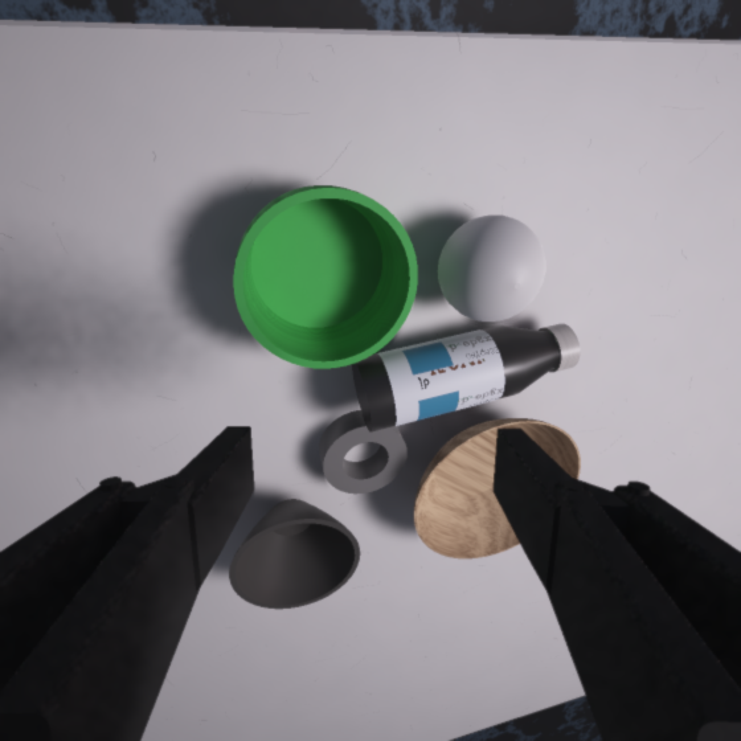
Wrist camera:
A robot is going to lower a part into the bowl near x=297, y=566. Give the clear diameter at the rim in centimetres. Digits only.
7.8
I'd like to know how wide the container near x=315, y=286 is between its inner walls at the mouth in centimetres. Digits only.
8.1
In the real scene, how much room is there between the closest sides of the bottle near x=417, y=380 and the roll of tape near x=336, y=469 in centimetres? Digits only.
0.4
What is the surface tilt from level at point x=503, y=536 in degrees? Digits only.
61
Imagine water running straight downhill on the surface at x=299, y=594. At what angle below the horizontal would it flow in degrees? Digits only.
66
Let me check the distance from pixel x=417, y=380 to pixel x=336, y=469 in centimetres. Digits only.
9.0
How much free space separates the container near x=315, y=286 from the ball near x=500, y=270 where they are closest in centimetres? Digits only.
1.8
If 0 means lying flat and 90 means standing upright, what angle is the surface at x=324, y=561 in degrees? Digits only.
60
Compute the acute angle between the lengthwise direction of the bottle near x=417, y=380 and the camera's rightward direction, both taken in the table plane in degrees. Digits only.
7
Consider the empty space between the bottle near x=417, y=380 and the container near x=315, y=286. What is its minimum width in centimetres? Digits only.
1.1
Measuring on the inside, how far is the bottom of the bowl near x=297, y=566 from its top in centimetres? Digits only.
4.0
